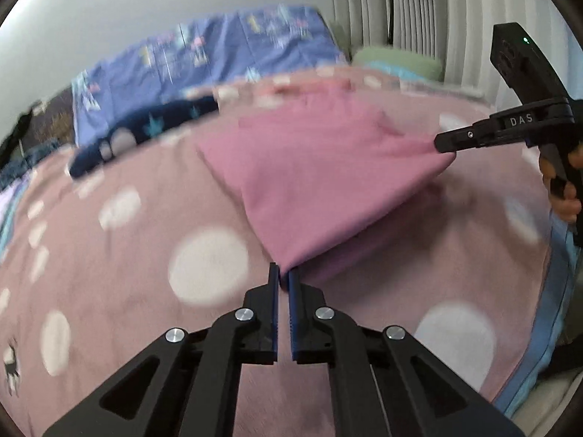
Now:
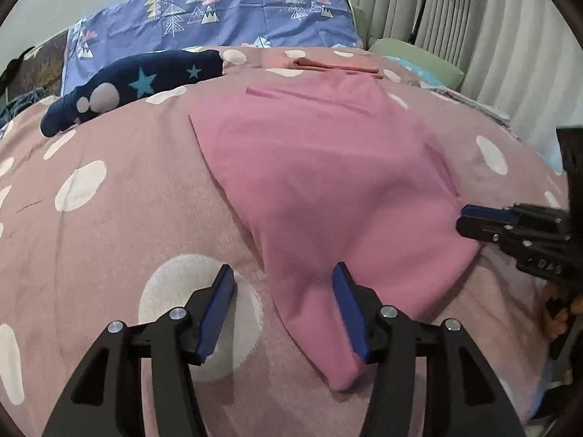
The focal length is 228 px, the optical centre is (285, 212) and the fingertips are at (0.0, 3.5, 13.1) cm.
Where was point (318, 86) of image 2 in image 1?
[302, 107]
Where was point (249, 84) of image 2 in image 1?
[242, 117]
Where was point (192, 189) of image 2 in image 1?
[207, 197]
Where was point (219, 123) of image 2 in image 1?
[222, 149]
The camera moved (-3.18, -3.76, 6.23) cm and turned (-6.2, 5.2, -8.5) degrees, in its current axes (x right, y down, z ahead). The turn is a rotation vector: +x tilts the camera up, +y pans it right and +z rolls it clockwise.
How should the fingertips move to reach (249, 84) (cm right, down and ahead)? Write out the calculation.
In image 1: (242, 117)
Lens distortion: too large to triangulate
Estimated depth ≈ 28.2 cm
Right of the camera ≈ -5.1 cm
Down from the camera ≈ -17.9 cm
Offset = (right, down, depth) - fingertips = (-5.1, -17.9, 28.2) - (0.0, 3.5, 13.1) = (-5.1, -21.4, 15.1) cm
Would closing now pinch that exact spot? no
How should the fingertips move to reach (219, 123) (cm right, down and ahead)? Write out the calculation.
In image 1: (222, 149)
Lens distortion: too large to triangulate
Estimated depth ≈ 19.1 cm
Right of the camera ≈ -6.0 cm
Down from the camera ≈ -8.0 cm
Offset = (right, down, depth) - fingertips = (-6.0, -8.0, 19.1) - (0.0, 3.5, 13.1) = (-6.0, -11.5, 6.0) cm
Would closing now pinch that exact spot? no
